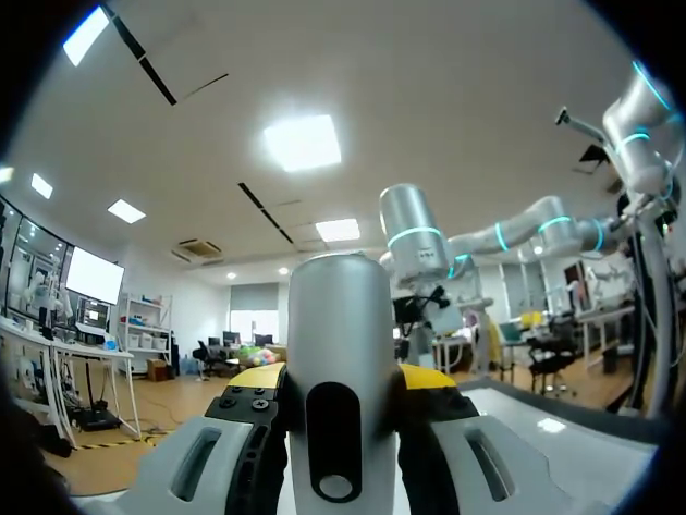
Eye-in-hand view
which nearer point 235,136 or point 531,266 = point 235,136
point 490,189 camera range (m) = 2.62
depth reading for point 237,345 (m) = 5.35
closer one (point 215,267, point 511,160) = point 511,160
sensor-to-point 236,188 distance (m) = 2.47
